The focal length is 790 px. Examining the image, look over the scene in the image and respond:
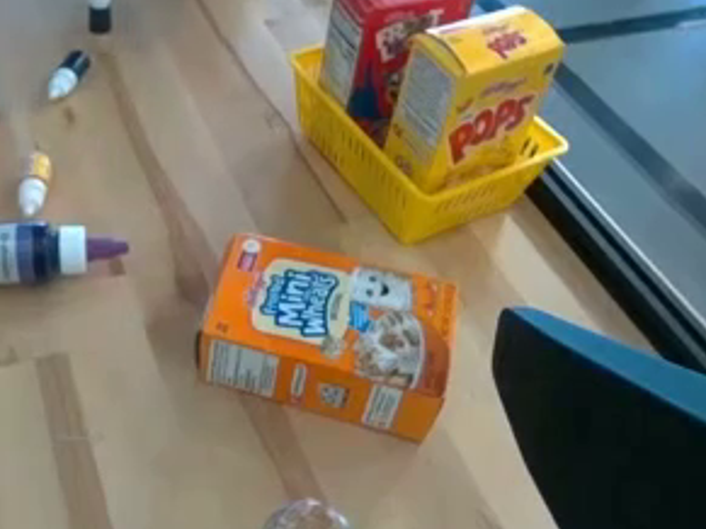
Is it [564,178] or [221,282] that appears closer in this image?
[221,282]

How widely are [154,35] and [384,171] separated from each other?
9.95 inches

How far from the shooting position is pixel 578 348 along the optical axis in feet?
0.325

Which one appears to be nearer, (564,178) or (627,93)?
(564,178)

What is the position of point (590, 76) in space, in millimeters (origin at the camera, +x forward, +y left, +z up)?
(2214, -604, 496)

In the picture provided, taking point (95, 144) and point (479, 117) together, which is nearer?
point (479, 117)

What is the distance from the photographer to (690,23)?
2.476 meters

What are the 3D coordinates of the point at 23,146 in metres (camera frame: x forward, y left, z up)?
(0.503, 0.224, 0.080)

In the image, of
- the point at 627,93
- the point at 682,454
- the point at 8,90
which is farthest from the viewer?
the point at 627,93

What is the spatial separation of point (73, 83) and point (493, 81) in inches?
11.59

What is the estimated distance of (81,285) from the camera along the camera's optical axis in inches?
17.33

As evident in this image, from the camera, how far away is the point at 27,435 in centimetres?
37.5

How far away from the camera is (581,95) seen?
2149 millimetres

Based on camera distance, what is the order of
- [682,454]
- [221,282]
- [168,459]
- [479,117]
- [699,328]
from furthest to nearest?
1. [699,328]
2. [479,117]
3. [221,282]
4. [168,459]
5. [682,454]

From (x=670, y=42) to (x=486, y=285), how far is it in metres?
2.143

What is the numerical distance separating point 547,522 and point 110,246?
0.863 ft

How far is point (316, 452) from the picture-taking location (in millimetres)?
406

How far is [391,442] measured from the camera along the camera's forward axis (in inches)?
16.46

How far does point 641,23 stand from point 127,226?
226.8 centimetres

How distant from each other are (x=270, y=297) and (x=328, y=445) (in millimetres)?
79

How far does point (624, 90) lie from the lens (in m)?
2.195

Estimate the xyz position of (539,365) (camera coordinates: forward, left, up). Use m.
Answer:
(0.104, -0.022, -0.012)

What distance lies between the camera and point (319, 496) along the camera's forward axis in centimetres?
39.1
